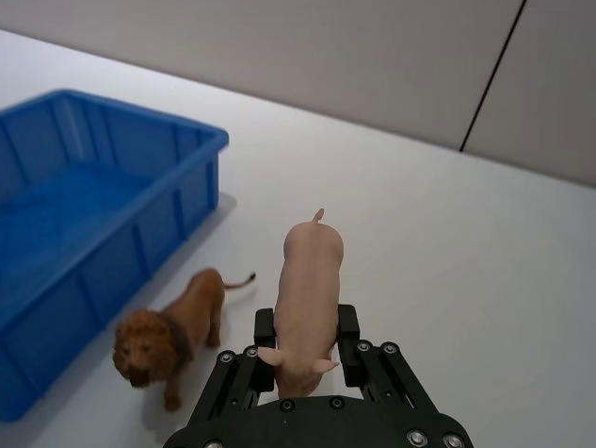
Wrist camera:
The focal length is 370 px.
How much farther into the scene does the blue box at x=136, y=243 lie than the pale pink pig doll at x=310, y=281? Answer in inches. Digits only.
3.0
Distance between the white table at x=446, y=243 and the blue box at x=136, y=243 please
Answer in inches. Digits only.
10.4
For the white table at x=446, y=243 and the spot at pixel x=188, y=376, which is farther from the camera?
white table at x=446, y=243
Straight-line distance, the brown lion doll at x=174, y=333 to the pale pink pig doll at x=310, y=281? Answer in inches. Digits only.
2.7
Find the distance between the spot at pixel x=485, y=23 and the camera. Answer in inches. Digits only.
16.2
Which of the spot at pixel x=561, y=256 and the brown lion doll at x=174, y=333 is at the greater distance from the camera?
spot at pixel x=561, y=256
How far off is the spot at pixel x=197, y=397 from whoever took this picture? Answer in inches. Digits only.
8.3
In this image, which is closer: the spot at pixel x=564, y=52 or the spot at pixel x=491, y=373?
spot at pixel x=491, y=373
